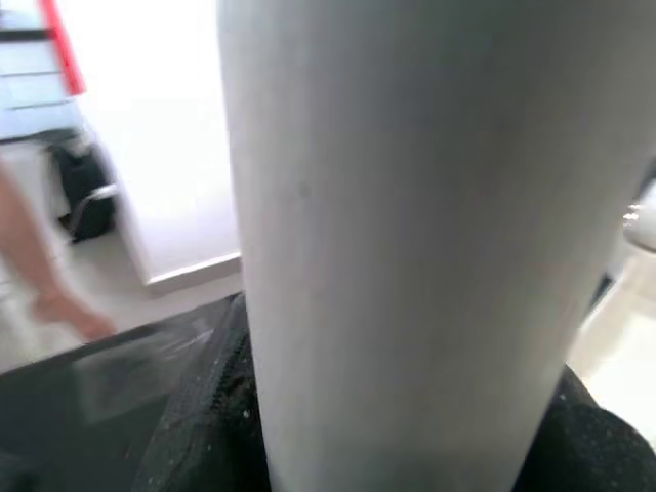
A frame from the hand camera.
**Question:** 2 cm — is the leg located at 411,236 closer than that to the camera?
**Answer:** no

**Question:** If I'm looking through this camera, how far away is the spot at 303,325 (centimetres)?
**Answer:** 5.5 cm

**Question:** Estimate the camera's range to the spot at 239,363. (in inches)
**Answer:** 2.5 in

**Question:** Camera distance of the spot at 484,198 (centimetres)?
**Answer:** 4.2 cm

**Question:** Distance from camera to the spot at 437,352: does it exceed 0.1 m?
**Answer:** no

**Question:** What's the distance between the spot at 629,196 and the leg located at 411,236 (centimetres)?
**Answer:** 2.7 cm

